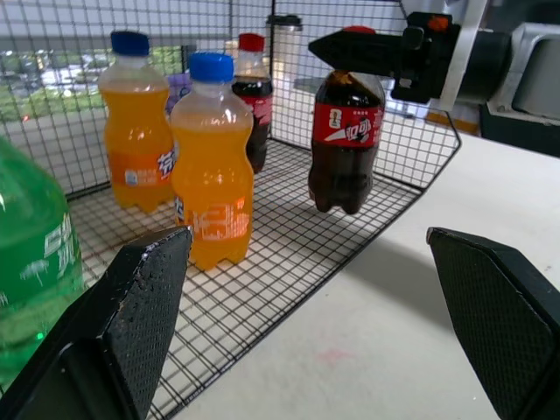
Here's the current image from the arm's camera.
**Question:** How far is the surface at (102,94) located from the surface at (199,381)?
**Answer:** 23.3 centimeters

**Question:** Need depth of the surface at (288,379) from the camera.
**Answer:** 20.5 centimeters

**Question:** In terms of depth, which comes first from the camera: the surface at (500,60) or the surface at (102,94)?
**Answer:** the surface at (500,60)

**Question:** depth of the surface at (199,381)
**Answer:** 19.8 centimeters

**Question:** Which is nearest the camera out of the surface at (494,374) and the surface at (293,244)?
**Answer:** the surface at (494,374)

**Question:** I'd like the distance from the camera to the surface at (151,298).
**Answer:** 7.2 centimeters

